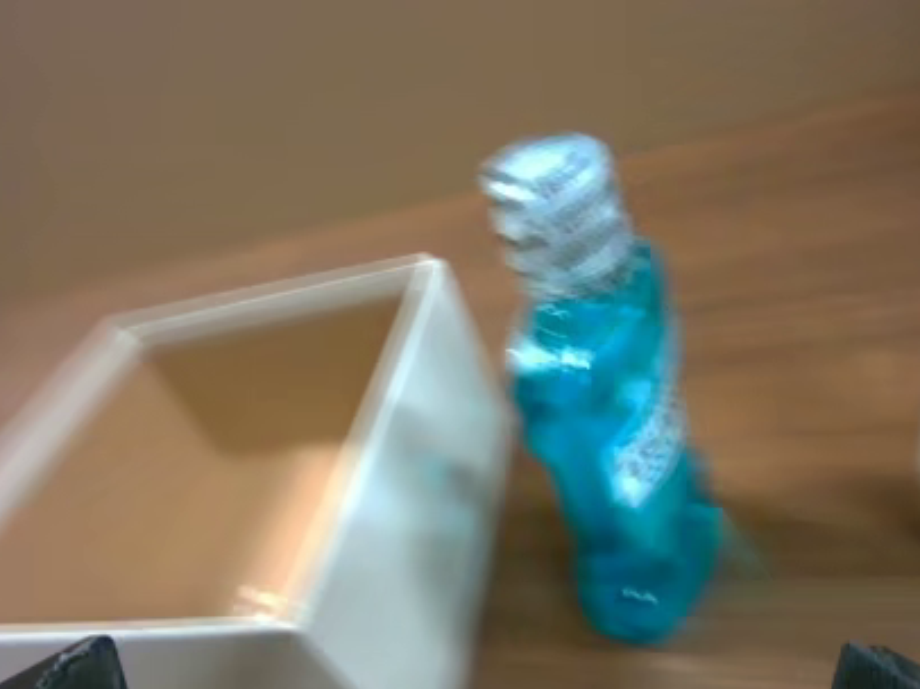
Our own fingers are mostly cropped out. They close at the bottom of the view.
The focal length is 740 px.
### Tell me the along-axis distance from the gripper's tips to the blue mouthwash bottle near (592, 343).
121 millimeters

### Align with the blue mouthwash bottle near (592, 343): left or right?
right

